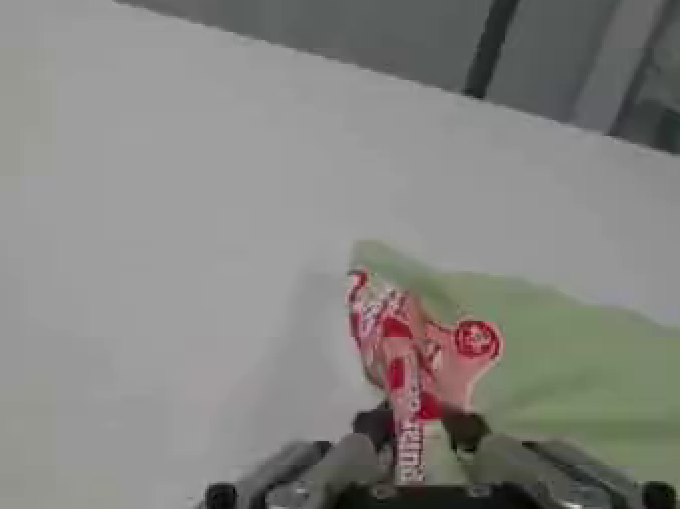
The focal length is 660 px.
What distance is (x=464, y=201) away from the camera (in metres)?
0.407

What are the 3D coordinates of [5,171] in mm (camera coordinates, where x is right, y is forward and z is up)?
(-150, 306, 37)

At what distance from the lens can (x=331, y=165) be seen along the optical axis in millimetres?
403

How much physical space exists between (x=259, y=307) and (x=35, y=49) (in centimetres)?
28.4

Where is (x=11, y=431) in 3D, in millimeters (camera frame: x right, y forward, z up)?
(-93, 192, -51)

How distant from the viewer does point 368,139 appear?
454 millimetres

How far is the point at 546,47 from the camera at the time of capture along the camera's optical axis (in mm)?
1776

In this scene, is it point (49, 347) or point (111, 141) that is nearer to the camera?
point (49, 347)

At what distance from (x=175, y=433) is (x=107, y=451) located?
2.0 centimetres

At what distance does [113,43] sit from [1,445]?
1.209 ft

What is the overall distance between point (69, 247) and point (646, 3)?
1656 millimetres

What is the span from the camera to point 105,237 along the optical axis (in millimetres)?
282

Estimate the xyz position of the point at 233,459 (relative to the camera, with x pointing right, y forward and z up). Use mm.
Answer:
(-32, 204, -63)

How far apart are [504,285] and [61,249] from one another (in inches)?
7.88

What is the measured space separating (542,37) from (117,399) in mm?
1785

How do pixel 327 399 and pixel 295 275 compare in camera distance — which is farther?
pixel 295 275

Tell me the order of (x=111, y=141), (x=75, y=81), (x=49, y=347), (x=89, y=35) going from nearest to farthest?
1. (x=49, y=347)
2. (x=111, y=141)
3. (x=75, y=81)
4. (x=89, y=35)

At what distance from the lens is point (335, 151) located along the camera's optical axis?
0.423 metres

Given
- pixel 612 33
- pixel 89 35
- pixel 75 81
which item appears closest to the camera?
pixel 75 81

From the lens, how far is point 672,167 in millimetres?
584

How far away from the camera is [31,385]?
20.8 cm

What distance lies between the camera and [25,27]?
0.468m

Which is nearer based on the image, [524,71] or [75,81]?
[75,81]
